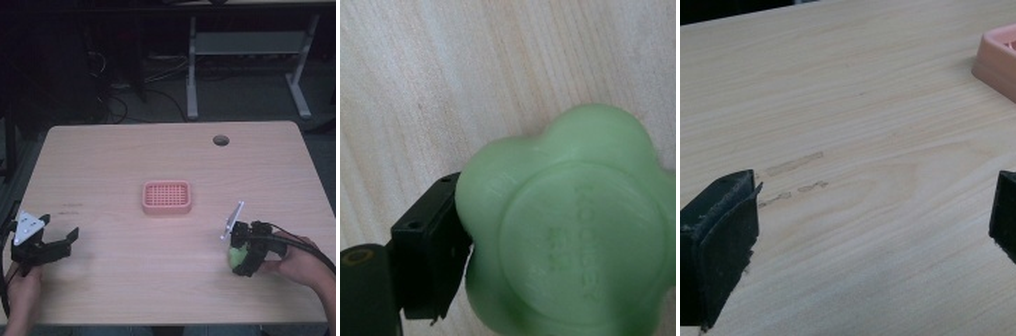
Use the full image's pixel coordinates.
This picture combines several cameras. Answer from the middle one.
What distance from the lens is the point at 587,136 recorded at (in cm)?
6.0

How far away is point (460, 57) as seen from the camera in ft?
0.335

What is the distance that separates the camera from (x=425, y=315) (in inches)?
2.87

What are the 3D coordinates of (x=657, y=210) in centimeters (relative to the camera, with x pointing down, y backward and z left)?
(0.8, -5.7, -3.0)

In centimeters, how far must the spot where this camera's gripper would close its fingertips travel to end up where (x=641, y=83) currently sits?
4.3

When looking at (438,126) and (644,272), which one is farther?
(438,126)

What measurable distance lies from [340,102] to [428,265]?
7.0 cm

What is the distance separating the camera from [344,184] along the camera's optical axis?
11.2 cm

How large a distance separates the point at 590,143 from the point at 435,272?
0.045m

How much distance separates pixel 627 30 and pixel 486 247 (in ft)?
0.264

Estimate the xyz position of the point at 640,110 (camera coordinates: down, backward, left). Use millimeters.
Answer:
(-19, -96, -44)

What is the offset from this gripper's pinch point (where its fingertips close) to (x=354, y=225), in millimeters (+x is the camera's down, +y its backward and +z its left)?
(14, -3, 75)

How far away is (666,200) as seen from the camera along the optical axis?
2.32 inches

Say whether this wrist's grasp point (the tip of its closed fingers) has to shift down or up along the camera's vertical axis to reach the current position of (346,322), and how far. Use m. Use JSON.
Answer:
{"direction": "down", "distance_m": 0.018}

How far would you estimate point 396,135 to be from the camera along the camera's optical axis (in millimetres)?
108

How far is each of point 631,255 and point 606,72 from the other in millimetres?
63

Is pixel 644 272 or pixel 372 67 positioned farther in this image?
pixel 372 67

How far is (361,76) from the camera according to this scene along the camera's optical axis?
107mm

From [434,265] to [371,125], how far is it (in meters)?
0.060

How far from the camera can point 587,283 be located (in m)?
0.058

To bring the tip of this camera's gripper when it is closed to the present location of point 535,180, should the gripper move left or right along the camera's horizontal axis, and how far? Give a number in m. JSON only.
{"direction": "left", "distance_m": 0.017}

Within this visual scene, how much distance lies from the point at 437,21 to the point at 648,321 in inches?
4.08

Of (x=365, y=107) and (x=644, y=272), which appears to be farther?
(x=365, y=107)

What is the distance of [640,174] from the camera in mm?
58

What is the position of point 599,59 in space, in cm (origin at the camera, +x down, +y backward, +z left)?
(-3.5, -9.6, -3.0)
